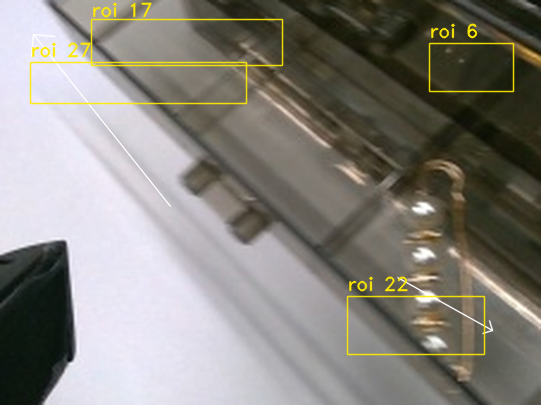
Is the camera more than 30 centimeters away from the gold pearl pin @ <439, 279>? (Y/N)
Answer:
N
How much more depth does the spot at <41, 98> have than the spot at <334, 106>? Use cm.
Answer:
5
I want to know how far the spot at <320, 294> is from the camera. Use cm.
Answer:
20
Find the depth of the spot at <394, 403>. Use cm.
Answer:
18
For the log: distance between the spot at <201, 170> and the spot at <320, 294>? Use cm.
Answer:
7
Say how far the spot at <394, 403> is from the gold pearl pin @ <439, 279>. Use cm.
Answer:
5
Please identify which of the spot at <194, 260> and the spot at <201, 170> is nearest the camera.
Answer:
spot at <201, 170>
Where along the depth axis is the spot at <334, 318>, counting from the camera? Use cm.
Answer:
20
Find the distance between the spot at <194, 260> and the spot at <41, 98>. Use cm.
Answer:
13
